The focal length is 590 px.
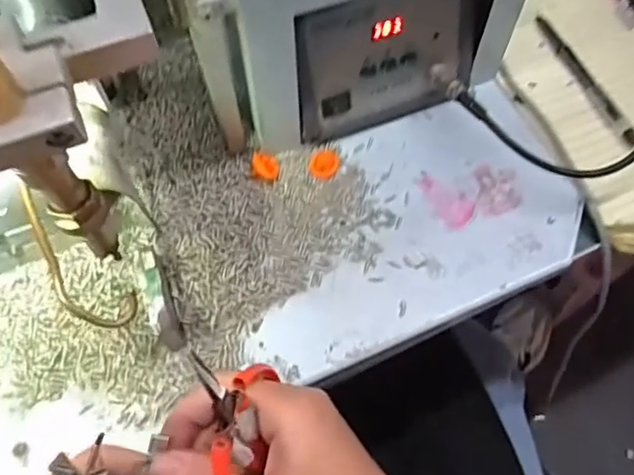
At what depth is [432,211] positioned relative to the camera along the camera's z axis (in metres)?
0.388

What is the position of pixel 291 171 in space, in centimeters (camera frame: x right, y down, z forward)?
(-1.7, -4.6, 39.9)

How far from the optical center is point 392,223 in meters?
0.384

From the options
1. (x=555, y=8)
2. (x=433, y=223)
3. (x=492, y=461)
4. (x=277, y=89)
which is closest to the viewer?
(x=277, y=89)

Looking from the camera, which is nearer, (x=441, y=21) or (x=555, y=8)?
(x=441, y=21)

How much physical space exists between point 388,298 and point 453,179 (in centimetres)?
9.8

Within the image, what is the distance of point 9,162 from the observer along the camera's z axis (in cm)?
18.2

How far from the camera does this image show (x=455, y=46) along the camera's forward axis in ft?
1.266

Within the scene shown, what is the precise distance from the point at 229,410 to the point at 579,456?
121.9 cm

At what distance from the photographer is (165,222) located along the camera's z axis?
37.3cm

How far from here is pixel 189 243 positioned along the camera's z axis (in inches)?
14.40

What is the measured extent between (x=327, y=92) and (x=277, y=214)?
86 millimetres

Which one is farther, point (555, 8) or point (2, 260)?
point (555, 8)

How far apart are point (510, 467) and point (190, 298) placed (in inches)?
14.17

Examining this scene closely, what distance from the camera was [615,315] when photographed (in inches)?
47.91

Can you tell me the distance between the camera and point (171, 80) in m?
0.427

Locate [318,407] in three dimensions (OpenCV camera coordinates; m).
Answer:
(0.002, 0.074, 0.274)

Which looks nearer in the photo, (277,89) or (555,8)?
(277,89)

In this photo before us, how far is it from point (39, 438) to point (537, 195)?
1.076 feet

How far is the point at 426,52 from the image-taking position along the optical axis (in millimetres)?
383

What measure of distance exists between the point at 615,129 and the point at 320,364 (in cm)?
27.1

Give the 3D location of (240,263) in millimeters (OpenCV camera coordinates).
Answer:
(-46, 14, 369)

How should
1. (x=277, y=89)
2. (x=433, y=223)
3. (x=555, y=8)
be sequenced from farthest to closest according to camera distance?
1. (x=555, y=8)
2. (x=433, y=223)
3. (x=277, y=89)
